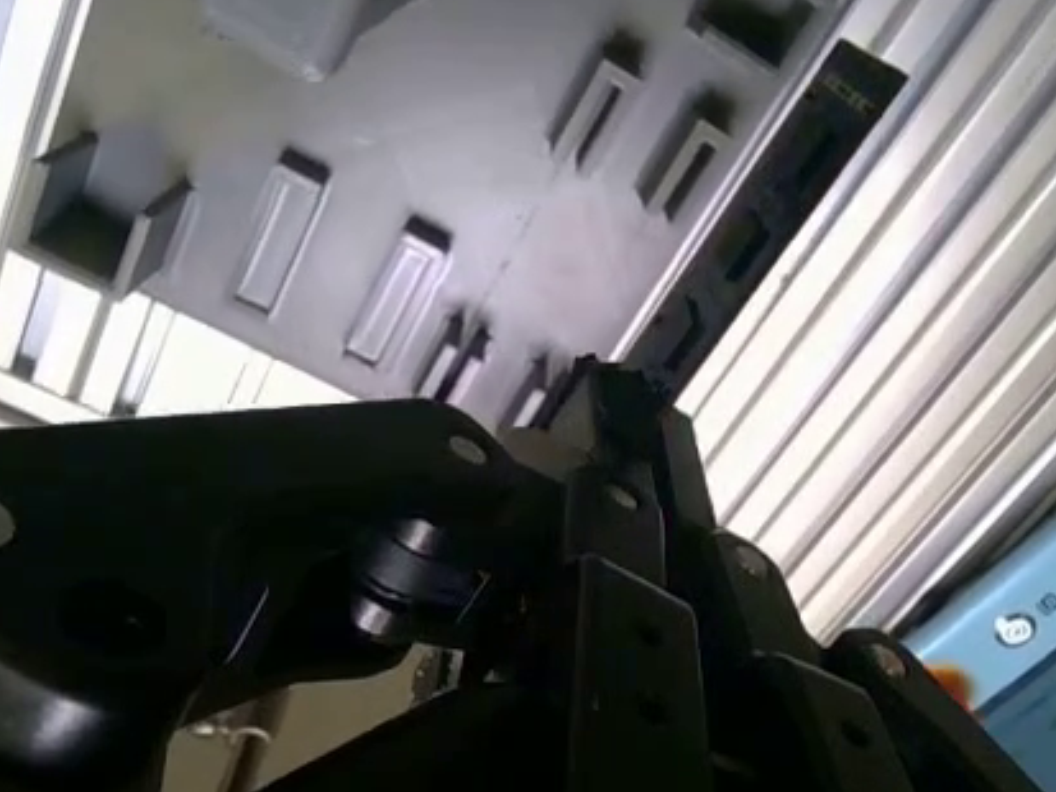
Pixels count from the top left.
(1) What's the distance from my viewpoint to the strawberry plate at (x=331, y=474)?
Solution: no strawberry plate in this image
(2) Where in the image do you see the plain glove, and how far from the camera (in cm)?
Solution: can't see any plain glove
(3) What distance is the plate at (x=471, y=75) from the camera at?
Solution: 33.4 centimetres
